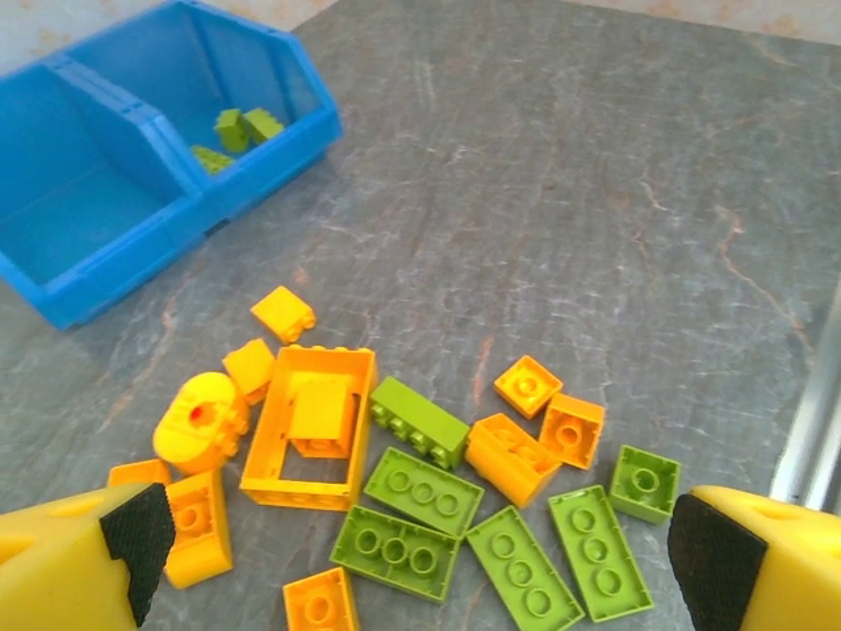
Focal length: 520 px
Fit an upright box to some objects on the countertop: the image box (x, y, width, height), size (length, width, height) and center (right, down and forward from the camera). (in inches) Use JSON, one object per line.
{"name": "orange rounded toy block", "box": [152, 372, 96, 103], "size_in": [2.4, 1.7, 1.3], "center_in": [-5.5, 2.9, 13.2]}

